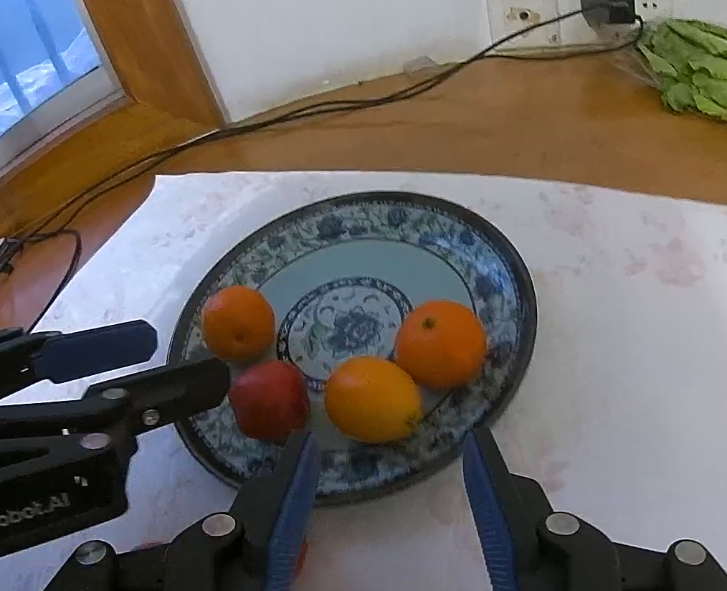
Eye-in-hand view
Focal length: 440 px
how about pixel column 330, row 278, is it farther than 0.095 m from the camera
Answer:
Yes.
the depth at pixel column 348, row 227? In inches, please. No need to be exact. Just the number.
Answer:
10
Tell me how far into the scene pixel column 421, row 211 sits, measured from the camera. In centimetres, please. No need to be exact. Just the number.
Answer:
24
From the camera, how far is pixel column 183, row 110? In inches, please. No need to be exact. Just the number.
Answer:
18
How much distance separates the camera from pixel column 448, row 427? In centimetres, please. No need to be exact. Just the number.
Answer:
16
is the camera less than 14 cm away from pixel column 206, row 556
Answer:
Yes.
